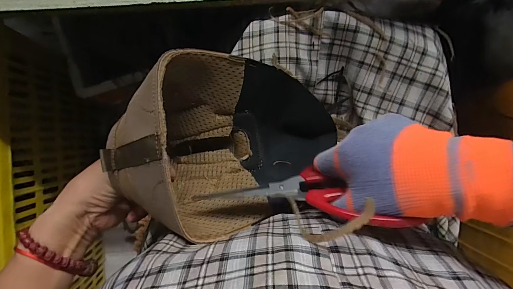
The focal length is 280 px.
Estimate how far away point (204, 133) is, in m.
0.211
